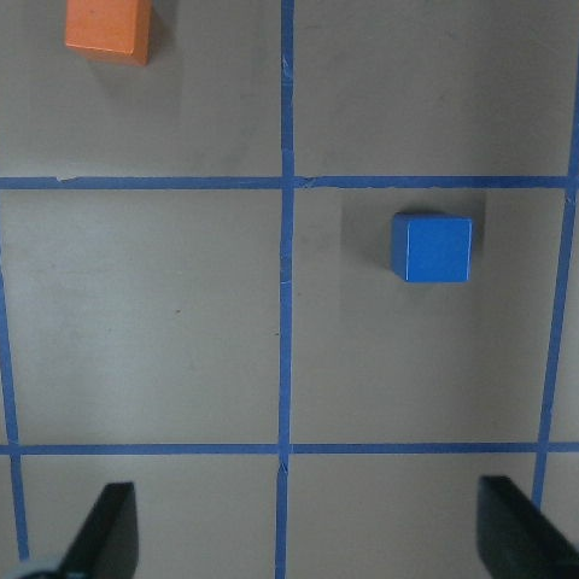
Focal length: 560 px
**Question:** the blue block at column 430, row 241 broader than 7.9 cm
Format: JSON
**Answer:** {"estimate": false}

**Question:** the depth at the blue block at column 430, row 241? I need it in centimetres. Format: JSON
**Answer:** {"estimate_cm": 42}

